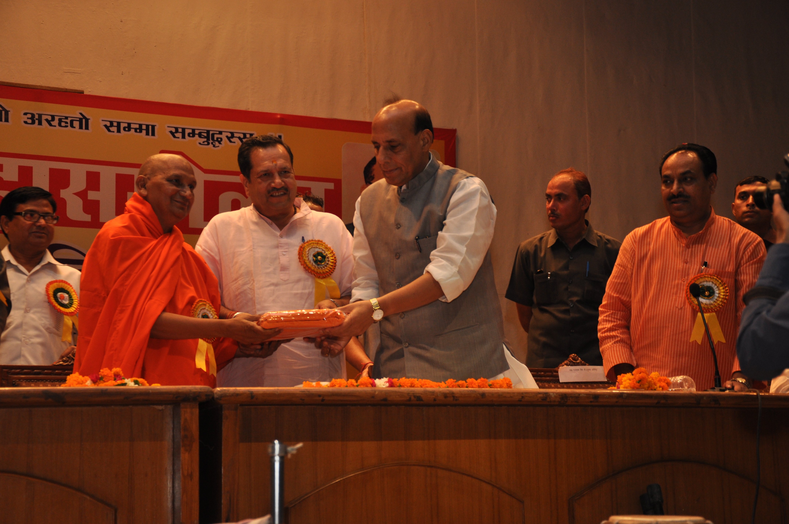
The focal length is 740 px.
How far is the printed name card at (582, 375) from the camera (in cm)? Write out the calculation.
Opposite edges: (558, 374), (604, 373)
True size ~ 20.1 cm
Apparent size = sqrt((604 - 558)**2 + (374 - 373)**2) = 46 px
Depth = focal length * true size / apparent size = 740 * 20.1 / 46 = 323.3 cm
